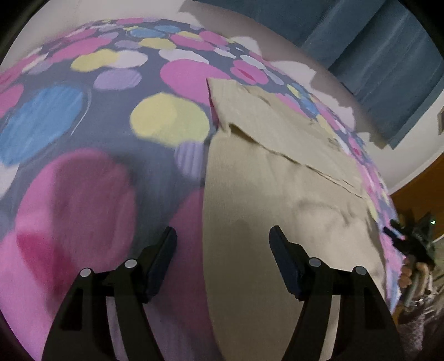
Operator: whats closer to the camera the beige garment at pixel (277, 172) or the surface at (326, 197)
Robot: The beige garment at pixel (277, 172)
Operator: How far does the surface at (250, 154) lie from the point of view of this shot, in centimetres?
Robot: 19.2 cm
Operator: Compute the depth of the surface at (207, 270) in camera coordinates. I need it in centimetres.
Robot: 10.6 cm
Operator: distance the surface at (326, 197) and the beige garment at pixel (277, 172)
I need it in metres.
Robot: 0.113 m
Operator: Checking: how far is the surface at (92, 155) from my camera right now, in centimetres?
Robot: 11.4 cm
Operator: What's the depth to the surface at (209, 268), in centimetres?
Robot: 10.7 cm
